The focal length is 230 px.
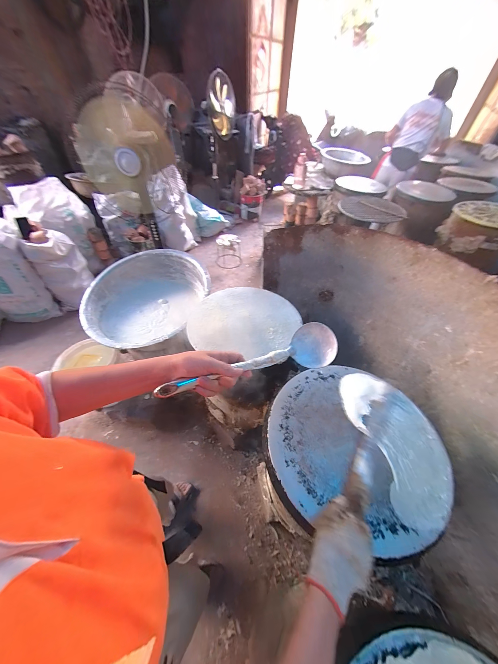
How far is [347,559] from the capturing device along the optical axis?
0.319 m

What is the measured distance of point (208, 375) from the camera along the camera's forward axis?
364 mm

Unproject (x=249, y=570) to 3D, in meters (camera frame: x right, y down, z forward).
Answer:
(0.003, 1.005, 0.956)

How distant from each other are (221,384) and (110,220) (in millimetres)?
2559

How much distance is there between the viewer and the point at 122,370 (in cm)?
35.2

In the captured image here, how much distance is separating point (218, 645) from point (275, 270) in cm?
147.2

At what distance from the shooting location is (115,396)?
1.165 feet

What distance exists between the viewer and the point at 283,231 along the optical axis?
0.911m

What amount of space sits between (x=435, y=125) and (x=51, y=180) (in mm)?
3003

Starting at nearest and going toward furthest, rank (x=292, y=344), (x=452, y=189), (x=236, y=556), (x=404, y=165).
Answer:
1. (x=292, y=344)
2. (x=236, y=556)
3. (x=452, y=189)
4. (x=404, y=165)

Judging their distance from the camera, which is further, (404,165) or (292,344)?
(404,165)

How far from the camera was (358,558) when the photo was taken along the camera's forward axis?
0.316 metres

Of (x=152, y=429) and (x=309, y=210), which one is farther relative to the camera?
(x=309, y=210)

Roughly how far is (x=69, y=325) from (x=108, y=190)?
1.296 m

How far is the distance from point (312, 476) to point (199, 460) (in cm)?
97.7

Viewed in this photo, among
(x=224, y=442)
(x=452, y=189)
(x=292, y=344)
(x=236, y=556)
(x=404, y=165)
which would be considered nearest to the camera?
(x=292, y=344)

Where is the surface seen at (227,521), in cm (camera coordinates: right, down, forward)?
(-10.2, 88.2, 105.9)

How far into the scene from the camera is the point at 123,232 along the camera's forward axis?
2.259 meters

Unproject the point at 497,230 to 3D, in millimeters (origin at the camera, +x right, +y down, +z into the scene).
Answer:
(1399, -569, 1277)

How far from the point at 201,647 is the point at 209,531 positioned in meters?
0.317

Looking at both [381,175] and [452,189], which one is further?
[381,175]

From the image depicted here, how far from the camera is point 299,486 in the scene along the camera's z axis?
1.474 feet

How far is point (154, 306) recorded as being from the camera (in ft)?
3.691
